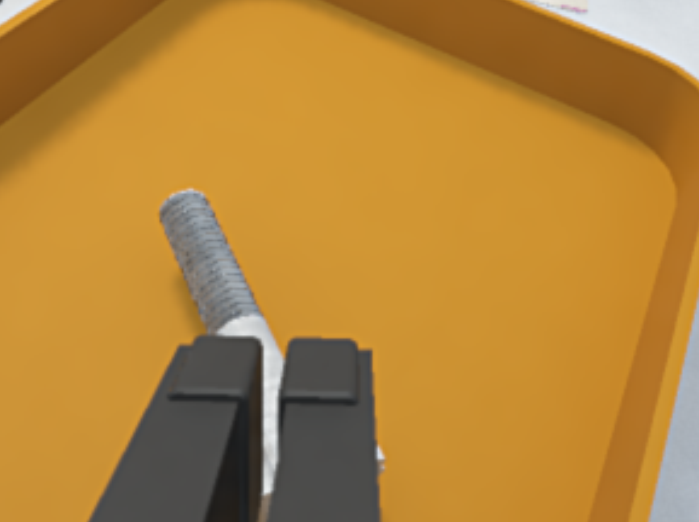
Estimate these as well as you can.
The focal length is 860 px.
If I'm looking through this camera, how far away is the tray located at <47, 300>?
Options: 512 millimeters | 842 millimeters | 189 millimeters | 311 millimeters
189 millimeters
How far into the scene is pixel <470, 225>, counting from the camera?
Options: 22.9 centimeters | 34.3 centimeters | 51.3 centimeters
22.9 centimeters
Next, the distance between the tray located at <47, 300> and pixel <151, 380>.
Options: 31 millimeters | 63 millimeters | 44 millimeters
31 millimeters
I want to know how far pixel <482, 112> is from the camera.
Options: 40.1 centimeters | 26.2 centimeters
26.2 centimeters
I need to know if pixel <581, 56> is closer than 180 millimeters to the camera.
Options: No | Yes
No
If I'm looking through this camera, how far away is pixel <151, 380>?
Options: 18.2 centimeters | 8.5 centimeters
18.2 centimeters
